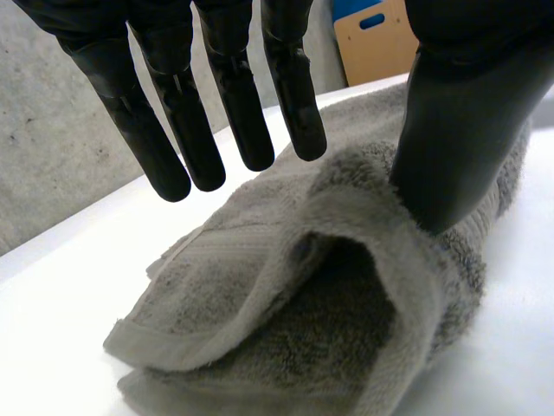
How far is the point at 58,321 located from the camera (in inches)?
10.89

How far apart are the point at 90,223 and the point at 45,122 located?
20.9cm

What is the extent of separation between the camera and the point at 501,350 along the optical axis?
13.1 centimetres

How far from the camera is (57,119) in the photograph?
1.908ft

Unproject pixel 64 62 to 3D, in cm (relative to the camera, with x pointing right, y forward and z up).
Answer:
(-37.3, 58.9, 25.9)

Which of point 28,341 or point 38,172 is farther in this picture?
point 38,172

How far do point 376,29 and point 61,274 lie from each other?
117.4cm

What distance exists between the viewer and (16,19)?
53.4 centimetres

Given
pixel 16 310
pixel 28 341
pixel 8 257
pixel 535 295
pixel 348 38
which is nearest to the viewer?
pixel 535 295

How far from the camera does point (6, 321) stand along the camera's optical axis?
0.31 m

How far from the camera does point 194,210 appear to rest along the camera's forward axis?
39.9 cm

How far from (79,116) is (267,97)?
532 millimetres

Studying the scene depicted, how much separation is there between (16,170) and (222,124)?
45.6cm

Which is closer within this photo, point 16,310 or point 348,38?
point 16,310

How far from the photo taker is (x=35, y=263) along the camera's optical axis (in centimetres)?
43.0

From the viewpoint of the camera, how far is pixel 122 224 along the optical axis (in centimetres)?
44.4

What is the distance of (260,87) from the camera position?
97.3 cm

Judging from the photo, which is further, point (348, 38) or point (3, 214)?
point (348, 38)

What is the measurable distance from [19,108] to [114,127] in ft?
0.50

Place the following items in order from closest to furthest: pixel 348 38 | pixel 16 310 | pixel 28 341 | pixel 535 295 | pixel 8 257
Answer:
pixel 535 295 < pixel 28 341 < pixel 16 310 < pixel 8 257 < pixel 348 38

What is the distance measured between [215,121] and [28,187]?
16.95 inches

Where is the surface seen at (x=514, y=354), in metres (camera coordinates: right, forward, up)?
(0.090, 0.128, -0.055)

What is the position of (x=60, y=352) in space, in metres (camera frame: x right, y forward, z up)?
(-0.154, 0.238, -0.100)
